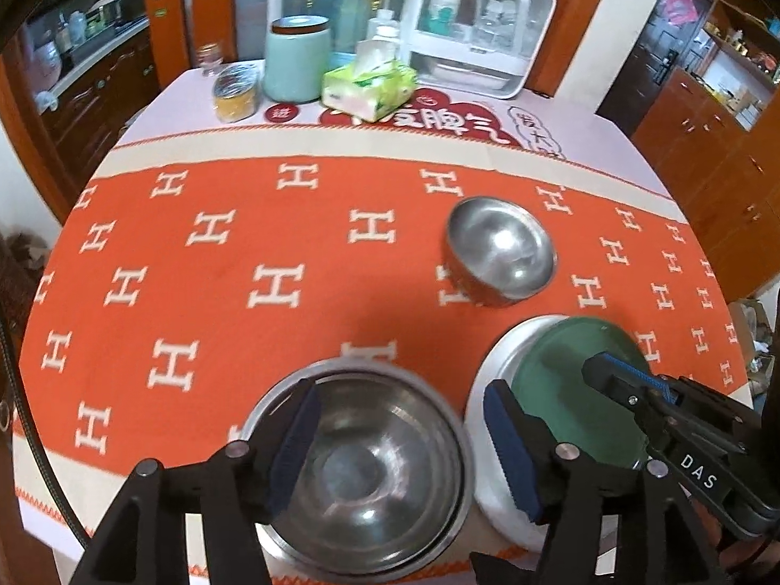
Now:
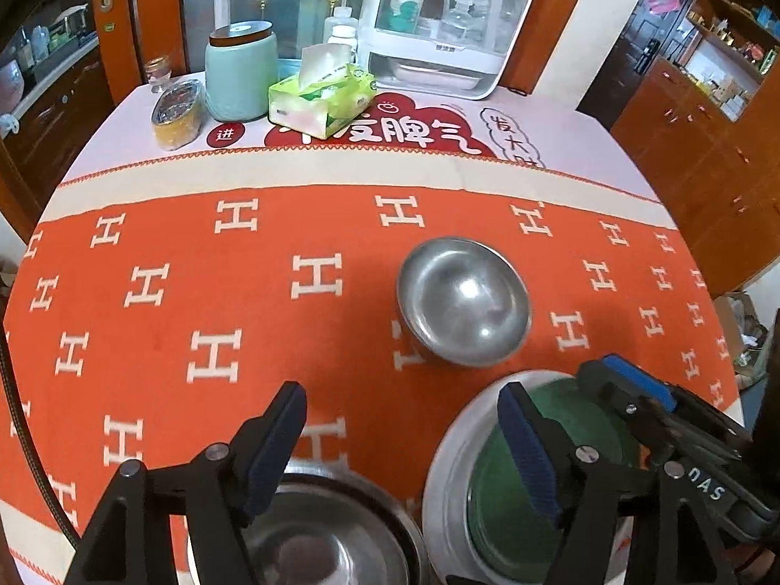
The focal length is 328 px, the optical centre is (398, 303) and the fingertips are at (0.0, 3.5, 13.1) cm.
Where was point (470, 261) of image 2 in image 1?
[506, 217]
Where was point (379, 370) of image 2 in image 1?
[425, 304]
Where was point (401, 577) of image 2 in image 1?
[451, 476]
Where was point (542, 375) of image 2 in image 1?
[567, 317]
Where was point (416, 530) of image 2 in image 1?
[463, 433]
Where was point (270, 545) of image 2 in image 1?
[316, 454]
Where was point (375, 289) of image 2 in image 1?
[421, 240]
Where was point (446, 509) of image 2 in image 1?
[484, 440]
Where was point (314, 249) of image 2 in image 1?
[369, 206]
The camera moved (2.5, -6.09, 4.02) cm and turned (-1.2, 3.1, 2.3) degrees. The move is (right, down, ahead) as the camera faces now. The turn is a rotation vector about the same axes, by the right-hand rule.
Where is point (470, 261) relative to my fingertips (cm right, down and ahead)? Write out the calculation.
Match in image 1: (506, 217)
Lens distortion: too large to triangulate
Depth ≈ 27.3 cm
Right of the camera ≈ 6.2 cm
Down from the camera ≈ -3.6 cm
From the fingertips = (right, down, depth) − fingertips = (6.2, -3.6, 27.3) − (0.0, 3.5, 13.1) = (6.2, -7.1, 14.2) cm
Between the fingers? no
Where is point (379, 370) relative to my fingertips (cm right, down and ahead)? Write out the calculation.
Match in image 1: (425, 304)
Lens distortion: small
With the camera's turn undone = (425, 304) rotated by (1.2, -3.1, -2.3) degrees = (407, 296)
Disparity in y = 296 − 370 = -74 px
Pixels from centre = 296 − 303 = -7 px
Depth = (focal length × move down − pixels from centre × move ahead) ÷ disparity = (328 × (-6.09) − (-7) × 4.02) ÷ (-74) = (-1997.52 − (-28.14)) ÷ (-74) = -1969.38 ÷ (-74) = 26.6 cm
Right of the camera = (x − centre x) × depth ÷ focal length = (379 − 398) × 26.6 ÷ 328 = -1.5 cm
Down from the camera = (y − centre y) × depth ÷ focal length = (370 − 303) × 26.6 ÷ 328 = 5.4 cm
From the fingertips = (right, down, depth) − fingertips = (-1.5, 5.4, 26.6) − (0.0, 3.5, 13.1) = (-1.5, 1.9, 13.5) cm
Between the fingers? no
